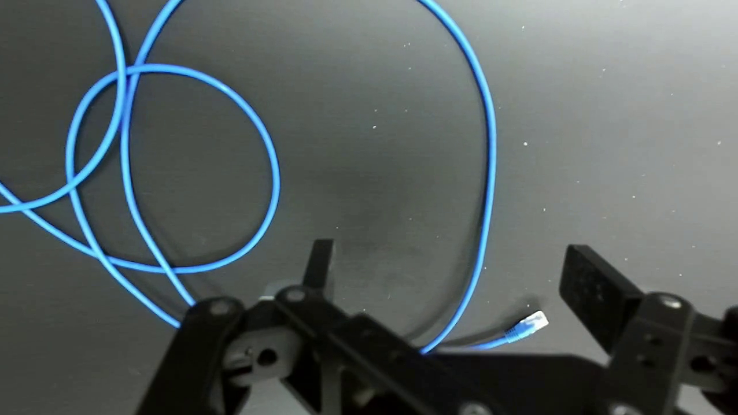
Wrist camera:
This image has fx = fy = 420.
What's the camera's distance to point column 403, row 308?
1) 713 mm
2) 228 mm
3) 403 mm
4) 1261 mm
3
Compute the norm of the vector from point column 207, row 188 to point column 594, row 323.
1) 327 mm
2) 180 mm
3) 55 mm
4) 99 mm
1
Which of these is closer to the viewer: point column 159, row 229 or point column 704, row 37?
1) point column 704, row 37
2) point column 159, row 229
1
